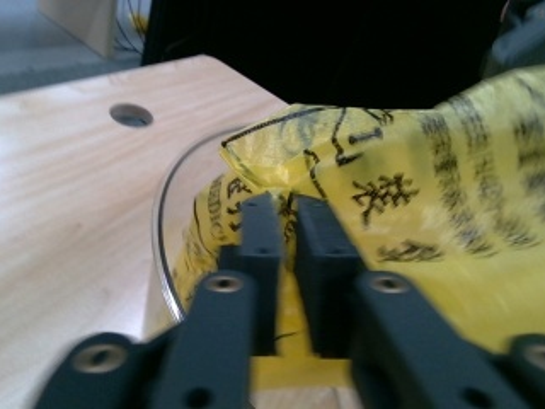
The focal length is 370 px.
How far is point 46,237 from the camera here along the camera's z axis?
0.884 ft

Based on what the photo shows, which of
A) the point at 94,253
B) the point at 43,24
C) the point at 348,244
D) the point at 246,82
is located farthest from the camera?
the point at 43,24

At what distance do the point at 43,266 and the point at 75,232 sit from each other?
0.125 feet

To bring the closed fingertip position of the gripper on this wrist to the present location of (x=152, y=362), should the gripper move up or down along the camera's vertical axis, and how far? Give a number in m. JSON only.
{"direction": "down", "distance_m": 0.019}

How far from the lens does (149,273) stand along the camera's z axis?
0.923ft

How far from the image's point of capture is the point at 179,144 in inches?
16.36

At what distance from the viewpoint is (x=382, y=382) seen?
0.07m

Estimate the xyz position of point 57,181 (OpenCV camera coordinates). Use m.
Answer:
(-0.189, -0.020, 0.312)

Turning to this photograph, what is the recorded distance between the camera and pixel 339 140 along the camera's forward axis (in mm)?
128

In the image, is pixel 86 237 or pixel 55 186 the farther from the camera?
pixel 55 186

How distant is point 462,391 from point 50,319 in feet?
0.82

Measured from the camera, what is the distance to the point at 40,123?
1.168ft

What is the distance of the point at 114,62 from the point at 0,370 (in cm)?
193.9

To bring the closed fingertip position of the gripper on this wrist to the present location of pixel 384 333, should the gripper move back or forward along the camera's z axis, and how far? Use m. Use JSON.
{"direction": "back", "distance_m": 0.053}

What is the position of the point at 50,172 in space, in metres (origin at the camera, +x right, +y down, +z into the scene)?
(-0.197, -0.028, 0.315)

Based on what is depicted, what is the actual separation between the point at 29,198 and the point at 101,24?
1.83 m

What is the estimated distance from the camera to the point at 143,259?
288mm

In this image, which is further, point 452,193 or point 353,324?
point 452,193

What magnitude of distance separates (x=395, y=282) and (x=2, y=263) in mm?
271

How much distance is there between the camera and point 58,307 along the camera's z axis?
0.24m

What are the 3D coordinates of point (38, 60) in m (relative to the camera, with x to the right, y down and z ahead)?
(-1.057, -0.650, 1.595)

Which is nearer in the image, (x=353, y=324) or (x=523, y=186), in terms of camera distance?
(x=353, y=324)

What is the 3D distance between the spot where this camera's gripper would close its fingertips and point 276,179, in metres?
0.02

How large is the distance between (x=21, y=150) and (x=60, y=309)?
0.558 ft

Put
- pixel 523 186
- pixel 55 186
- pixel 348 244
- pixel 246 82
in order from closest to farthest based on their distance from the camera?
pixel 348 244 < pixel 523 186 < pixel 55 186 < pixel 246 82

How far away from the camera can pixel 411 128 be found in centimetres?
12.7

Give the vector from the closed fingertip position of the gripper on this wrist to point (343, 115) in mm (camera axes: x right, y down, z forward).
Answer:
(23, -40, 24)
